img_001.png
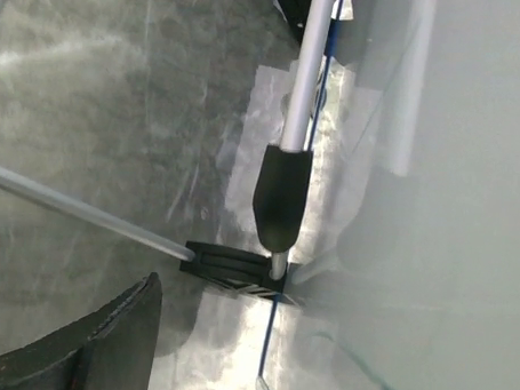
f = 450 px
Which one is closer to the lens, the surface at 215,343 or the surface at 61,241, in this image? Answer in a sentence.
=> In the comparison between the surface at 215,343 and the surface at 61,241, the closer to the camera is the surface at 61,241.
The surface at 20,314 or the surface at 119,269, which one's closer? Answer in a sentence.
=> The nearer to the camera, of the surface at 119,269 and the surface at 20,314, is the surface at 20,314.
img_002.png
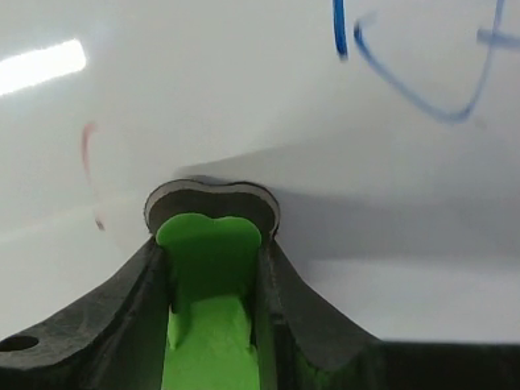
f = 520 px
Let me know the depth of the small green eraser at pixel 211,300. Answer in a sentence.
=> Seen from the camera, the small green eraser at pixel 211,300 lies at a depth of 143 millimeters.
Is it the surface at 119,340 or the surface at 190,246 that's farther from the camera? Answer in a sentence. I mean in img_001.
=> Between the surface at 119,340 and the surface at 190,246, the object deeper in the scene is the surface at 190,246.
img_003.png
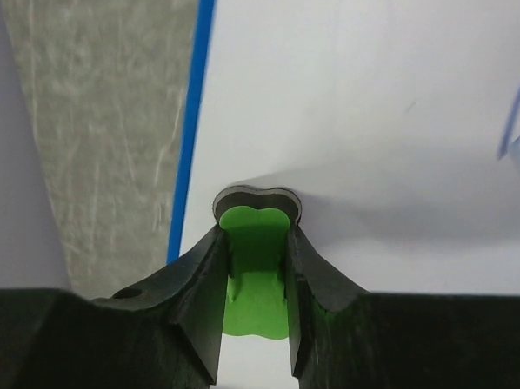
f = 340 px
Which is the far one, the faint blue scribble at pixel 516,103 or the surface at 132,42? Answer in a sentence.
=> Of the faint blue scribble at pixel 516,103 and the surface at 132,42, the one with the larger depth is the surface at 132,42.
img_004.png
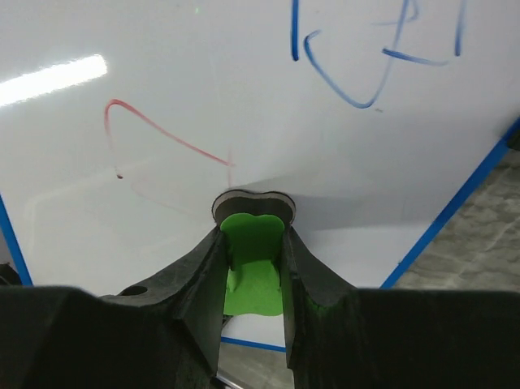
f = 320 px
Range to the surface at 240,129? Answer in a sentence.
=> Relative to the camera, the surface at 240,129 sits at a depth of 117 millimeters.
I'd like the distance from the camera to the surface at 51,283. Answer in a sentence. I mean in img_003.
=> The camera is separated from the surface at 51,283 by 528 millimeters.
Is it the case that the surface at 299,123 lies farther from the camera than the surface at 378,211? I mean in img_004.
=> No
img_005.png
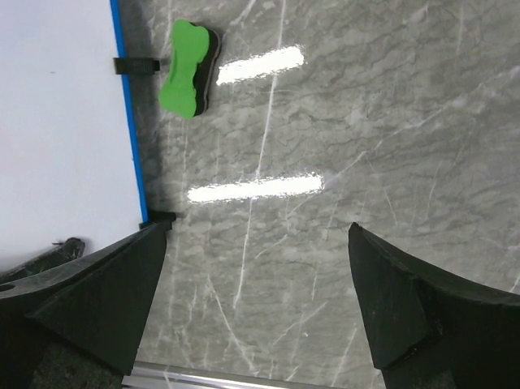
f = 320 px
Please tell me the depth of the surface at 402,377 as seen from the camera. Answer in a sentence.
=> The range from the camera to the surface at 402,377 is 90 millimeters.
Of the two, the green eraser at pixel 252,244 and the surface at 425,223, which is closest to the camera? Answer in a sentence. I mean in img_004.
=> In the depth comparison of the green eraser at pixel 252,244 and the surface at 425,223, the closer one is the green eraser at pixel 252,244.
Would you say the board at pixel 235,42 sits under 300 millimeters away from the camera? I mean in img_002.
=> Yes
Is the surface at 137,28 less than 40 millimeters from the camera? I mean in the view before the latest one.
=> No
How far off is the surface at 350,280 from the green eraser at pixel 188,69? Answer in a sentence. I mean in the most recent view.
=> A straight line from the green eraser at pixel 188,69 to the surface at 350,280 would be 235 millimeters long.
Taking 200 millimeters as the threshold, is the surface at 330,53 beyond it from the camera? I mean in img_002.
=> No
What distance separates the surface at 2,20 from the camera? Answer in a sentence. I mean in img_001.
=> As far as I can tell, the surface at 2,20 is 130 millimeters from the camera.
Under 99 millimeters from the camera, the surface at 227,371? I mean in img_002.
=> No
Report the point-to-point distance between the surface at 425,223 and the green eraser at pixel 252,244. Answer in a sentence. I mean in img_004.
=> The vector from the surface at 425,223 to the green eraser at pixel 252,244 has a length of 86 millimeters.
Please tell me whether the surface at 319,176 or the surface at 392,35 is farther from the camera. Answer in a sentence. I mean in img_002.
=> Checking the surface at 319,176 against the surface at 392,35, the farther from the camera turns out to be the surface at 319,176.
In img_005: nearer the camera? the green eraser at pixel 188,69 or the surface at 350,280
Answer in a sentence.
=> Depth-wise, of the green eraser at pixel 188,69 and the surface at 350,280, the nearer is the green eraser at pixel 188,69.
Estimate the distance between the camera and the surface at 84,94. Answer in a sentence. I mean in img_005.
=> The distance from the camera to the surface at 84,94 comes out to 262 millimeters.
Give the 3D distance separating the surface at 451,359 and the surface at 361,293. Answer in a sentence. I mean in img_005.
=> distance from the surface at 451,359 to the surface at 361,293 is roughly 63 millimeters
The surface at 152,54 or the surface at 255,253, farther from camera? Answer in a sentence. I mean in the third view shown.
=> Between the surface at 152,54 and the surface at 255,253, the one lying at greater depth is the surface at 152,54.
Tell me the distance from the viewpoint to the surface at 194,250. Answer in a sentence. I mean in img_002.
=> As far as I can tell, the surface at 194,250 is 133 millimeters from the camera.
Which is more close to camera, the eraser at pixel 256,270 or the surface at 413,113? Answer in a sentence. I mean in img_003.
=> Of the two, the eraser at pixel 256,270 and the surface at 413,113, the one nearest the camera is the surface at 413,113.
